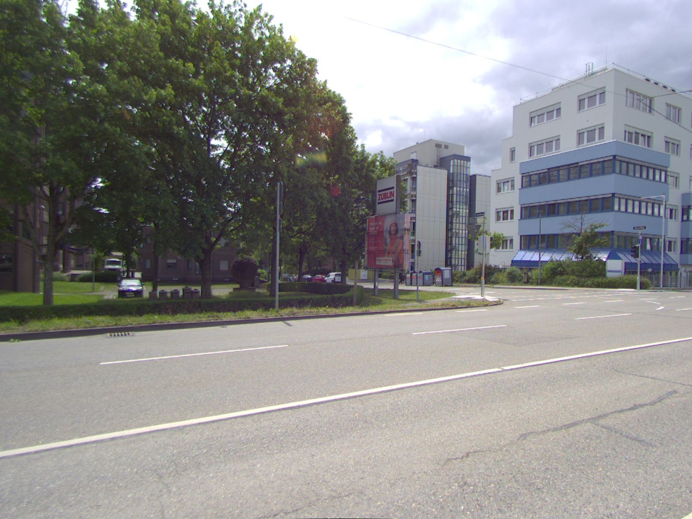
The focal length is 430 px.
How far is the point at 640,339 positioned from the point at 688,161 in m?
57.7

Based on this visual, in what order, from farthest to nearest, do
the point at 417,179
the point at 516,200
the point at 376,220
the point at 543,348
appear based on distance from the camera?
the point at 417,179 > the point at 516,200 > the point at 376,220 > the point at 543,348

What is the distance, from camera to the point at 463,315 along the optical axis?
1228 centimetres

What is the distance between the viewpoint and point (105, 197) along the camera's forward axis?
14413 mm

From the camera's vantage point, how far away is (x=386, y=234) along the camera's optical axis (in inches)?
966

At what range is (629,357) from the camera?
6788 millimetres

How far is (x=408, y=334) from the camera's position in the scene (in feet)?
29.1

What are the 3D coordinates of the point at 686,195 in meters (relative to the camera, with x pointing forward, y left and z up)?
(50.11, -40.04, 7.21)

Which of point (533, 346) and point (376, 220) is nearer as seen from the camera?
point (533, 346)

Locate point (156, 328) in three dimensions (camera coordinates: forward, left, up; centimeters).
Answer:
(960, 427, -151)

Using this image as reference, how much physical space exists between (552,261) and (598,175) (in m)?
12.5

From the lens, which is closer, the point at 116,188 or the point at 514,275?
the point at 116,188

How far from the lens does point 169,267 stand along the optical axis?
49233 millimetres

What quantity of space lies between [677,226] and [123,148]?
59.3 m

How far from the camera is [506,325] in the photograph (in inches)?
396

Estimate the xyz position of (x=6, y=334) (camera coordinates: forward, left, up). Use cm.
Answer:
(846, 675, -145)

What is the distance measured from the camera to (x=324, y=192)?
23933 millimetres

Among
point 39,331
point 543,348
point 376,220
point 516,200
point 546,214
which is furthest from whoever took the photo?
point 516,200

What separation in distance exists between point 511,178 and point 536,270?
1960 centimetres

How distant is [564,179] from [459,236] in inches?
1088

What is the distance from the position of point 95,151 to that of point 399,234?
14709 millimetres

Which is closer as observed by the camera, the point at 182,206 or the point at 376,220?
the point at 182,206

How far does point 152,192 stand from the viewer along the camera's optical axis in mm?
15290
